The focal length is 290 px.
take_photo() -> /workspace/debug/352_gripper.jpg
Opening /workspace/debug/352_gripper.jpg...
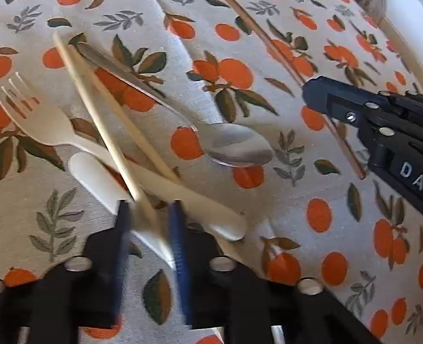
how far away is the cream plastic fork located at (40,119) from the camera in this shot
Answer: It's roughly 13.9 centimetres from the lens.
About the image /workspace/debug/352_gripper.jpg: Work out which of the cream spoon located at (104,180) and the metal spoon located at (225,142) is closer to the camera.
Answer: Looks like the cream spoon.
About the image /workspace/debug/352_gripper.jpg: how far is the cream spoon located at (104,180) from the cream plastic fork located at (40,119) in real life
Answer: approx 5.6 centimetres
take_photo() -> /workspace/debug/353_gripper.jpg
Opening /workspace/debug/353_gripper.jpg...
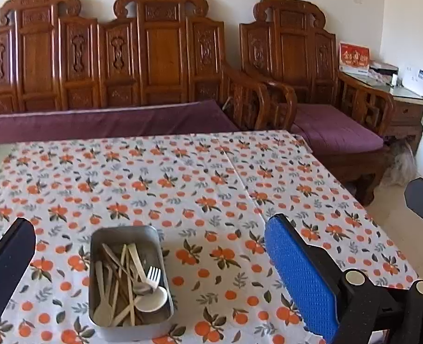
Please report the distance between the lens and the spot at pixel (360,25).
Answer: The spot at pixel (360,25) sits about 172.0 centimetres away.
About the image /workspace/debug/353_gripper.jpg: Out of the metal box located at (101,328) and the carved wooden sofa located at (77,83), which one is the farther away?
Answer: That's the carved wooden sofa.
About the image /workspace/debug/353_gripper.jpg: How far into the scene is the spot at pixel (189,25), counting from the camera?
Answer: Depth: 141.9 centimetres.
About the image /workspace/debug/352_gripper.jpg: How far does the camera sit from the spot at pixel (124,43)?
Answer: Roughly 17.7 centimetres from the viewpoint.
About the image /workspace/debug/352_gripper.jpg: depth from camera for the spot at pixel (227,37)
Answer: Somewhere near 20.6 centimetres.
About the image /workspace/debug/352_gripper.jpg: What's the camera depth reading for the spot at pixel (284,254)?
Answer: The spot at pixel (284,254) sits about 15.2 centimetres away.
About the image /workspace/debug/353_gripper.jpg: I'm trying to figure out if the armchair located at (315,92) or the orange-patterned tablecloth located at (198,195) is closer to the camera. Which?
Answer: The closer one is the orange-patterned tablecloth.
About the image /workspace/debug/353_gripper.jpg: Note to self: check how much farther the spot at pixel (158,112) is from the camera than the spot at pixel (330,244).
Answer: About 82.8 centimetres.
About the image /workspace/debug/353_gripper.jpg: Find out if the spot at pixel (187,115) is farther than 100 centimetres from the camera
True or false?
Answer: true
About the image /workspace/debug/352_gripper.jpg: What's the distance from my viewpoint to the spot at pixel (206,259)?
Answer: The spot at pixel (206,259) sits about 8.8 centimetres away.
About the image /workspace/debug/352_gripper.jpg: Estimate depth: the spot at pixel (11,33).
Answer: Maybe 15.5 centimetres.
